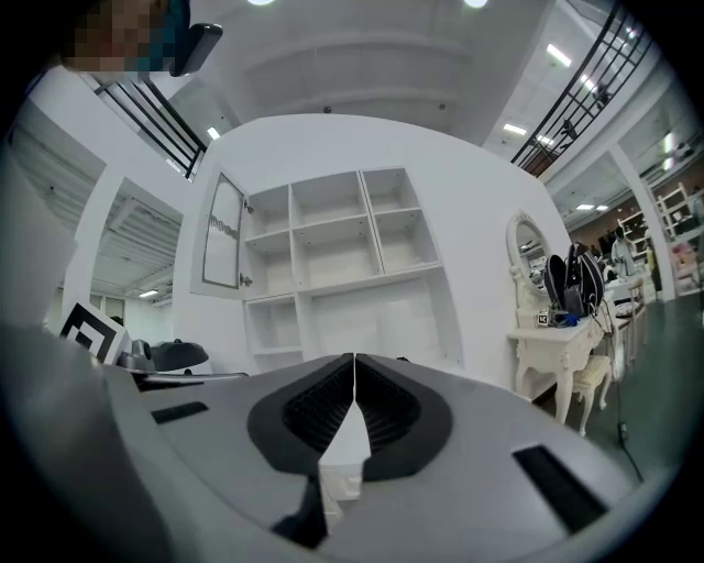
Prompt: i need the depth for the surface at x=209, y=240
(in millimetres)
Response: About 555 millimetres

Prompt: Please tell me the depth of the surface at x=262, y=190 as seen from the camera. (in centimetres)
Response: About 87.8 centimetres

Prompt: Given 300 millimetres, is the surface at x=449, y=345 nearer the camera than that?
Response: No

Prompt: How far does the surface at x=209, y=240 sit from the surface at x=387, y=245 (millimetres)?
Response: About 943 millimetres

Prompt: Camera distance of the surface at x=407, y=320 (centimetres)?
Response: About 51.6 centimetres

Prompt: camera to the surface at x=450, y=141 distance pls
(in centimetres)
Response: About 127.2 centimetres

